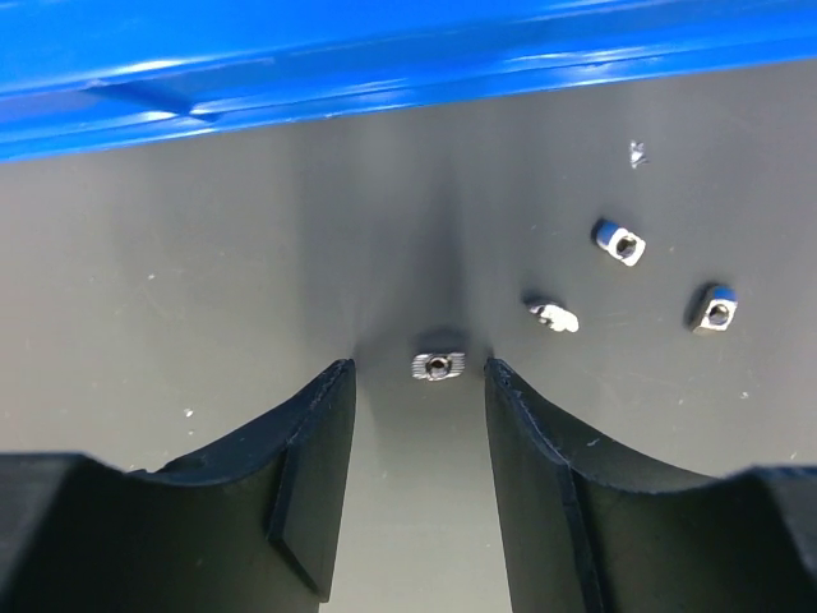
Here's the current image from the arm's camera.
What's the along-axis gap between the gripper tips and the nut seen at 622,243? Roughly is fine. Reply in plain English.
=> That'd be 2 cm.
Lateral offset, tool tip to the nut seen at 622,243? Roughly is fine. Reply in plain English.
=> That's 6 cm right.
